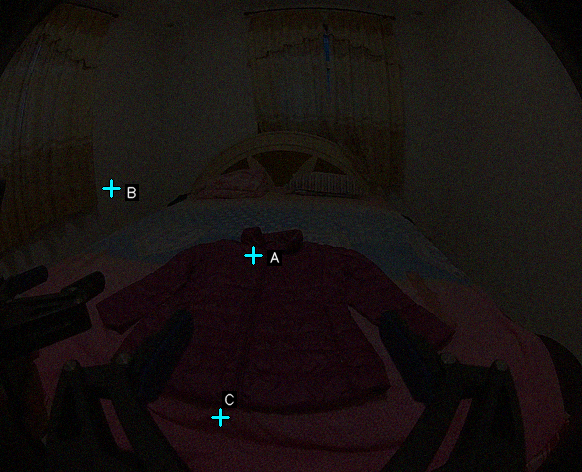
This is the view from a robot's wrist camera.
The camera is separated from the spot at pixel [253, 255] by sixty-one centimetres.
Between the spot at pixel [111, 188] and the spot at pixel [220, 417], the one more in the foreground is the spot at pixel [220, 417].
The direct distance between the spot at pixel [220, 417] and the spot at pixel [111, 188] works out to two hundred five centimetres.
